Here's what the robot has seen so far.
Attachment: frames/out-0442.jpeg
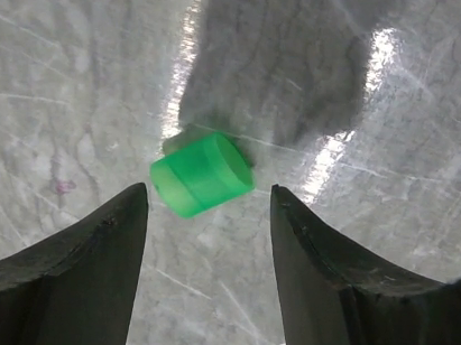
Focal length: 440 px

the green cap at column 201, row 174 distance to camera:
157 mm
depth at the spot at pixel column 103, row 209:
119 mm
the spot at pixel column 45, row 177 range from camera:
192 mm
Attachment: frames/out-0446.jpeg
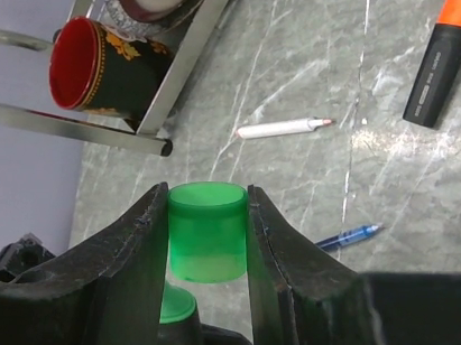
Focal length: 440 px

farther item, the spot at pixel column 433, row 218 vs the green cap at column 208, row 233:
the spot at pixel column 433, row 218
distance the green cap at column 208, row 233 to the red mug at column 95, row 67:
353 mm
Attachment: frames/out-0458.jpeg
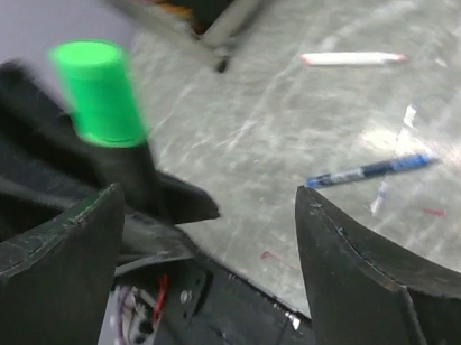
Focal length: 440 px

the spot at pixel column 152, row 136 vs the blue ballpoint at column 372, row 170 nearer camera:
the blue ballpoint at column 372, row 170
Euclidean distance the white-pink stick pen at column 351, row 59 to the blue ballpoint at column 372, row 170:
118 mm
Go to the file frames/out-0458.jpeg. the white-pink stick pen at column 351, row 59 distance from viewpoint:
434 mm
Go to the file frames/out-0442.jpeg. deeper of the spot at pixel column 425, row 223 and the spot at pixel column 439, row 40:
the spot at pixel column 425, row 223
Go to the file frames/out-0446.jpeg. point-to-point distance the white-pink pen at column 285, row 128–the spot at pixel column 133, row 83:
183 mm
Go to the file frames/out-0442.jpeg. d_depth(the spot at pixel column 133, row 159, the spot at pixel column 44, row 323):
108 mm
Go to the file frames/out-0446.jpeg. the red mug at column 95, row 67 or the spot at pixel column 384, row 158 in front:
the spot at pixel column 384, row 158
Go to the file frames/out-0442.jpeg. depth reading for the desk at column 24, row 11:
146 mm
